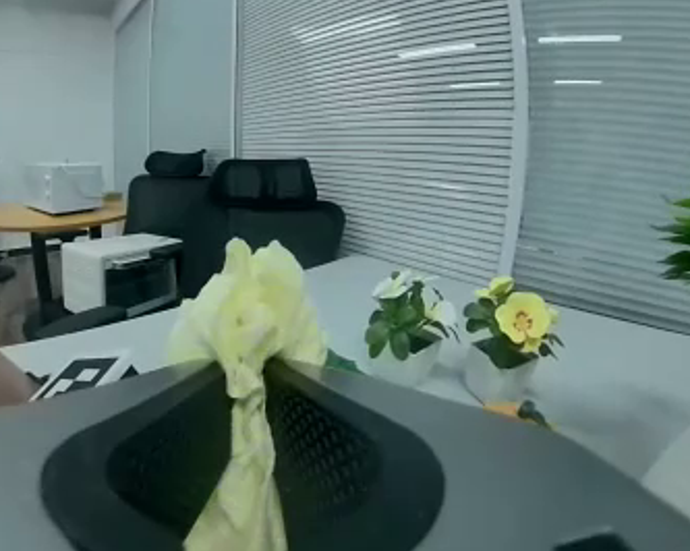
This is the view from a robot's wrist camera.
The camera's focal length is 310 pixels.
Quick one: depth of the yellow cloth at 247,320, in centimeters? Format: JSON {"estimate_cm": 10.7}
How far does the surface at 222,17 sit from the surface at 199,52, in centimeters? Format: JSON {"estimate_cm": 26.0}
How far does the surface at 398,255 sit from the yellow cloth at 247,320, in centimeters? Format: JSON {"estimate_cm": 87.1}
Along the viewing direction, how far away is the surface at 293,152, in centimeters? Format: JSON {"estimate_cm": 108.6}
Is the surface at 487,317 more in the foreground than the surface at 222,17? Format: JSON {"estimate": true}
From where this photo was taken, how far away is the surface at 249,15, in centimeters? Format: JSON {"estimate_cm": 101.8}
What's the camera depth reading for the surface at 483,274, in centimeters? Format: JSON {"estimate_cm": 83.2}
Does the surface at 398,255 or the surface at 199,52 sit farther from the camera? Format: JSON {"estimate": "surface at 199,52"}
